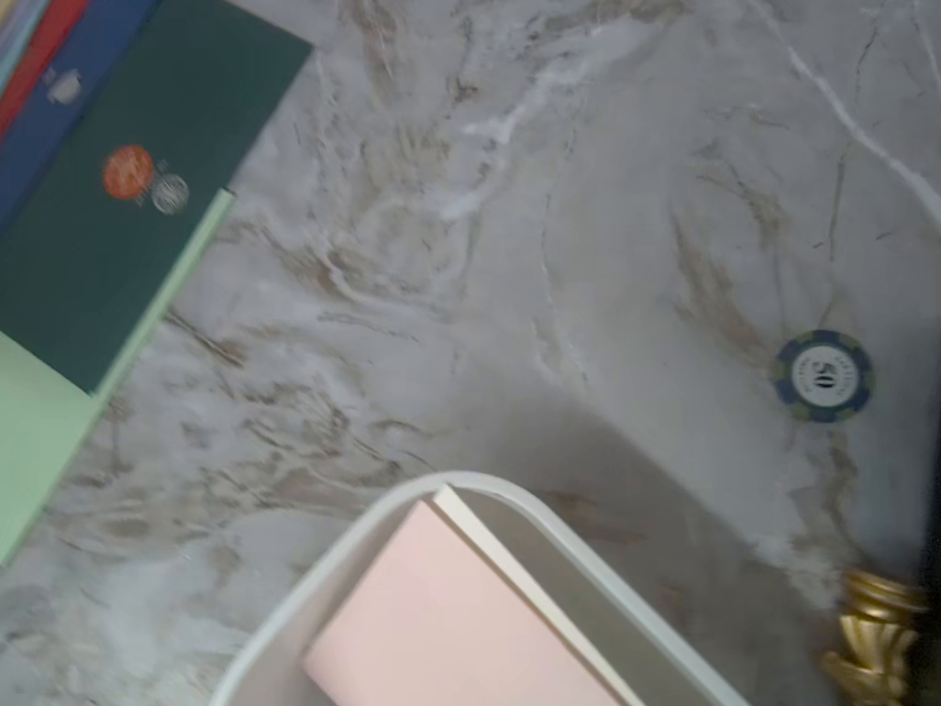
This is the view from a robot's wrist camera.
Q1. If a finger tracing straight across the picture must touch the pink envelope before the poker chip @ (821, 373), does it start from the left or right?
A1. left

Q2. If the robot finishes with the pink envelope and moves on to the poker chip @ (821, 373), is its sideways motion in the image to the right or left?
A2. right

